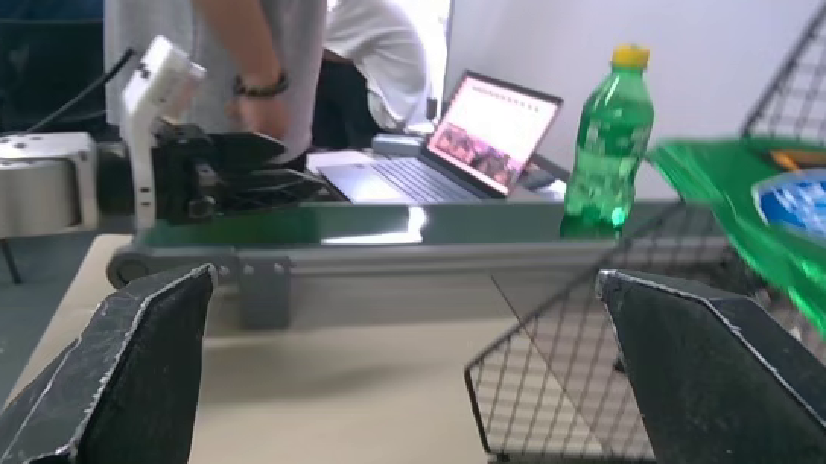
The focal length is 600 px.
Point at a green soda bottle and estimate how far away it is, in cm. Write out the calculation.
Location: (618, 111)
Endpoints: (591, 224), (634, 47)
Size in pixels = √((634 − 591)² + (224 − 47)²) = 182 px
Physical size ≈ 16.8 cm
Depth = focal length × physical size ÷ size in pixels = 600 × 16.8 ÷ 182 = 55.4 cm
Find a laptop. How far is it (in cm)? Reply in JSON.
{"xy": [479, 151], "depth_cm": 116.5}
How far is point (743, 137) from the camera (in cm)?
29.3
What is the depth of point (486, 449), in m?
0.388
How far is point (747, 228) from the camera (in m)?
0.224
